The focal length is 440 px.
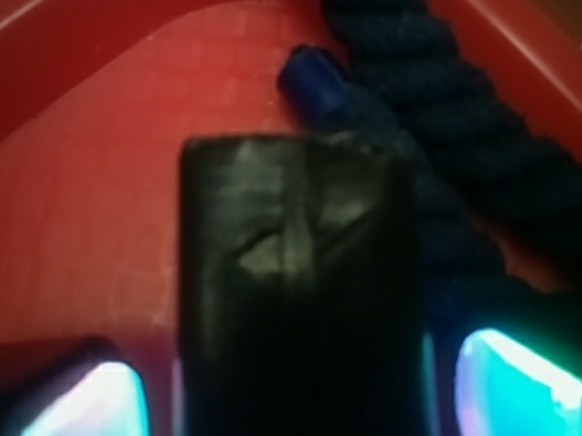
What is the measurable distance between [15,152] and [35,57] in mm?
19

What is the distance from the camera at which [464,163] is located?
7.2 cm

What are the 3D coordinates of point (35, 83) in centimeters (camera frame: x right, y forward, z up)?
(-4.9, 8.1, 2.6)

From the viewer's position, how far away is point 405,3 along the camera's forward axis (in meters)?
0.072

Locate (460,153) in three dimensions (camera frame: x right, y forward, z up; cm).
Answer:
(2.9, 7.3, 1.1)

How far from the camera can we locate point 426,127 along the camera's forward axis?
73 mm

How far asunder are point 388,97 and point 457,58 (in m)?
0.014

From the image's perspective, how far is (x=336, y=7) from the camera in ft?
0.246

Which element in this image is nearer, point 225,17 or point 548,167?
point 548,167

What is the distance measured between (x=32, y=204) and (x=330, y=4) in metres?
0.066

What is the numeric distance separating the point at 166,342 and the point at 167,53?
2.27 inches

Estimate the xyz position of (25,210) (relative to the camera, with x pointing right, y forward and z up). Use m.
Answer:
(-0.050, 0.081, 0.001)

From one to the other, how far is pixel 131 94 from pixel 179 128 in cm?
1.3

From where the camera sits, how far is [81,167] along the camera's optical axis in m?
0.084

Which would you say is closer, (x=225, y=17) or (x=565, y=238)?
(x=565, y=238)

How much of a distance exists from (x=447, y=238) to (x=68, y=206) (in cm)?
6.8

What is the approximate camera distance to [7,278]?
79mm

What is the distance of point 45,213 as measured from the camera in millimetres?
82

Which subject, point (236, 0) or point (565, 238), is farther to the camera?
point (236, 0)

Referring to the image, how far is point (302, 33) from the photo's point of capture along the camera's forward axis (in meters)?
0.091

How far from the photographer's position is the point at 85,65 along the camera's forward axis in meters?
0.086
